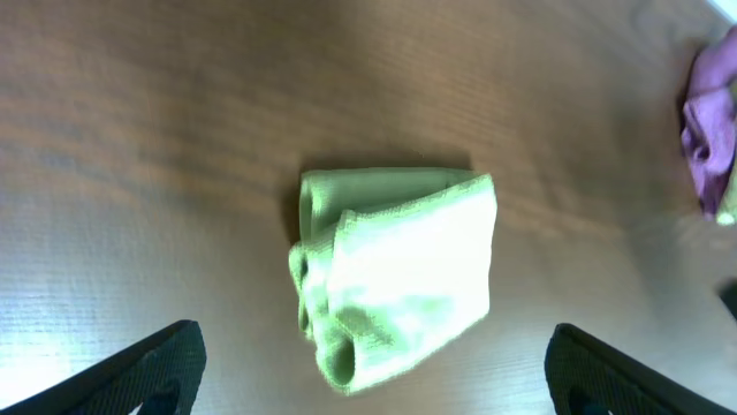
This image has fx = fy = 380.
Project the fingertip-to-green cloth at x=389, y=258 vector onto the approach axis: how long is it? About 11.4 centimetres
How big is the sideways gap from the hand to the green cloth at x=389, y=258, and which way? Right: 1.1 centimetres
